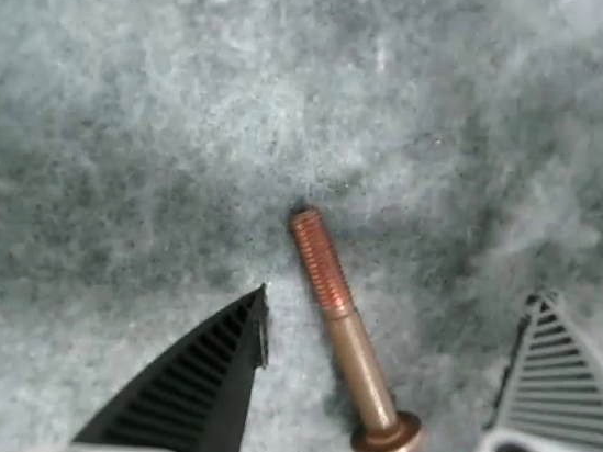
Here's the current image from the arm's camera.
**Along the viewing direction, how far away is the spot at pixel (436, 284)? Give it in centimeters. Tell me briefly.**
It's 14.9 cm away.

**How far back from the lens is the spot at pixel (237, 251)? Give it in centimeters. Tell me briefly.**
I'd say 13.7 cm.

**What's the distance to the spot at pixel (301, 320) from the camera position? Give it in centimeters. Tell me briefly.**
Depth: 14.3 cm.

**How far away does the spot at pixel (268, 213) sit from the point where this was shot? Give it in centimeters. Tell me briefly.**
Estimated at 13.8 cm.

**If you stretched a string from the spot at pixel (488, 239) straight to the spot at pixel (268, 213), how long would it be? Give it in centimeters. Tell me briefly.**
Roughly 6.8 cm in a straight line.

